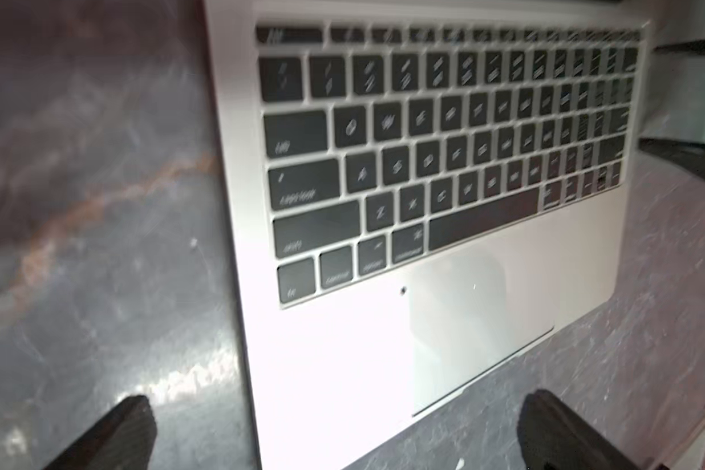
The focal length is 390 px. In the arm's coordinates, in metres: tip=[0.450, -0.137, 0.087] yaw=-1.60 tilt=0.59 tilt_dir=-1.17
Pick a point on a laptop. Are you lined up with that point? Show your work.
Laptop: at (430, 19)
Where the gripper would land: (249, 294)
Error right in the image ≈ 0.088 m
Error up in the image ≈ 0.102 m
Image right, in the arm's axes = (cos(yaw), sin(yaw)) = (cos(-1.60), sin(-1.60)) = (-0.029, -1.000)
Image up, in the arm's axes = (-sin(yaw), cos(yaw)) = (1.000, -0.029)
Move = error right × image right + error up × image up = 0.088 × (-0.029, -1.000) + 0.102 × (1.000, -0.029) = (0.099, -0.091) m
Target = tip + move = (0.450, -0.137) + (0.099, -0.091) = (0.549, -0.228) m
Distance to move = √(0.099² + (-0.091)²) = 0.134 m
Lined up (within 0.02 m)? 0.134 ≥ 0.02, so no
